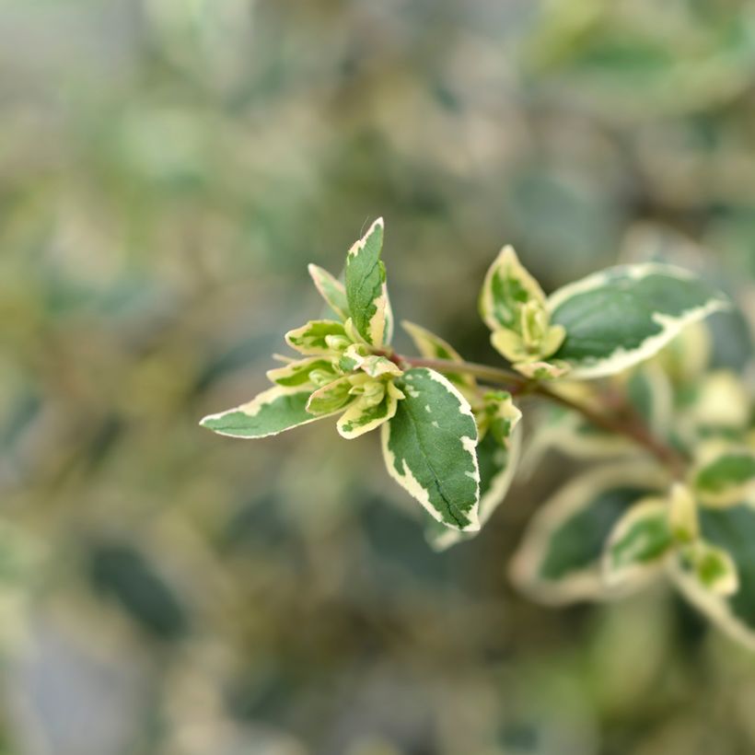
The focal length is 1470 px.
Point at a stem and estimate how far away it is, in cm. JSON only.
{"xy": [548, 393], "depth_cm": 25.1}
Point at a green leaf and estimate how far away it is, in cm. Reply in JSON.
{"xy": [627, 316], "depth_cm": 25.3}
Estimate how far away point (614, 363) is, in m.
0.25
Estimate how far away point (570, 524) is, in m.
0.31
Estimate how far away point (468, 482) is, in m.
0.22
